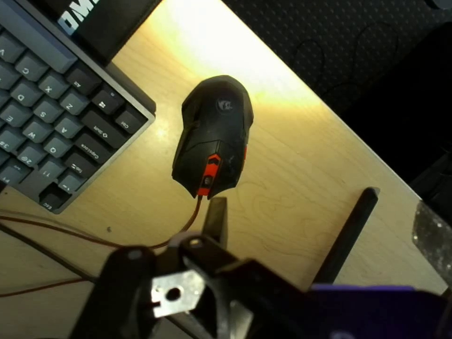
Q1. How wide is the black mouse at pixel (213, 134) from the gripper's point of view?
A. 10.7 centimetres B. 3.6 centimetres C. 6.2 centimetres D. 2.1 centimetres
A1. C. 6.2 centimetres

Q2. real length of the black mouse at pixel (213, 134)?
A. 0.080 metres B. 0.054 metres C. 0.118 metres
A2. C. 0.118 metres

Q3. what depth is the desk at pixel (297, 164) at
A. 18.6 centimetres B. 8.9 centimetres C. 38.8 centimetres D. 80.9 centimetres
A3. C. 38.8 centimetres

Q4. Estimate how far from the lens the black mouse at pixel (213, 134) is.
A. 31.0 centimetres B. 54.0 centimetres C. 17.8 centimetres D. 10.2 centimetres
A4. A. 31.0 centimetres

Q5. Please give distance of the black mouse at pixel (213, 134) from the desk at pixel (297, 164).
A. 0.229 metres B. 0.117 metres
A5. B. 0.117 metres

